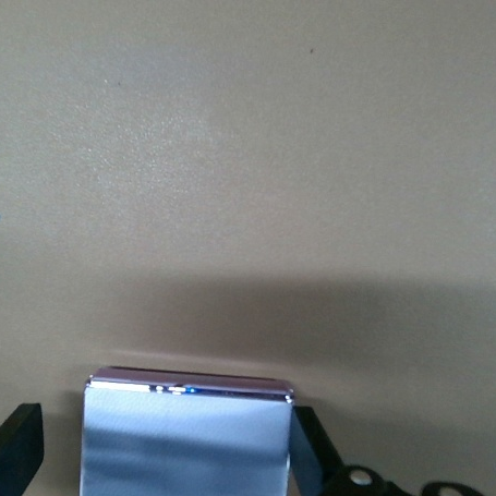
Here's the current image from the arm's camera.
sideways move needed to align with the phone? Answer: right: 0.006 m
